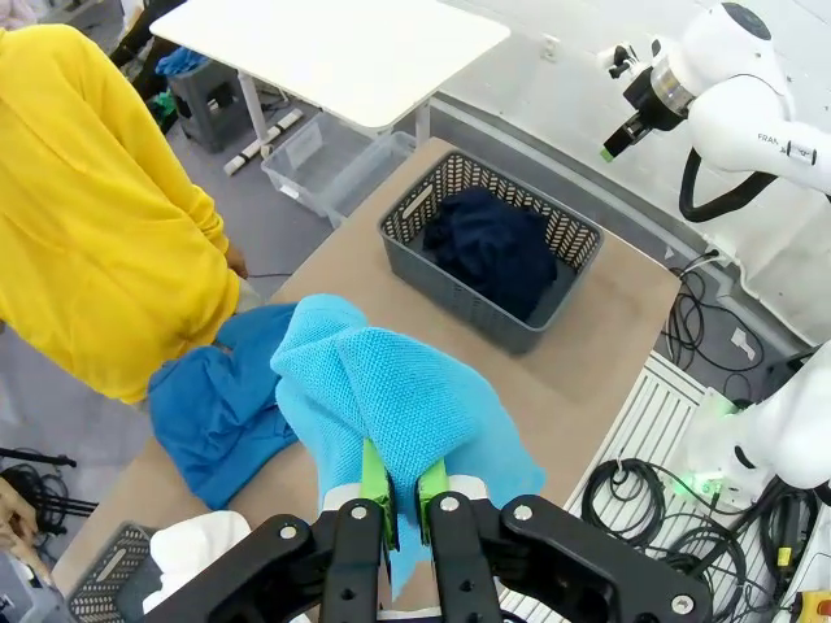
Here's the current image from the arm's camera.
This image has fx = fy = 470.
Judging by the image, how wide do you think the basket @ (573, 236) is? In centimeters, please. 32.9 cm
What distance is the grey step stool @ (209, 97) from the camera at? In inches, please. 75.4 in
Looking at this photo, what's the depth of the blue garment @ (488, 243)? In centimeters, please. 68.7 cm
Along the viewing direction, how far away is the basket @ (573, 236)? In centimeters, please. 74.4 cm
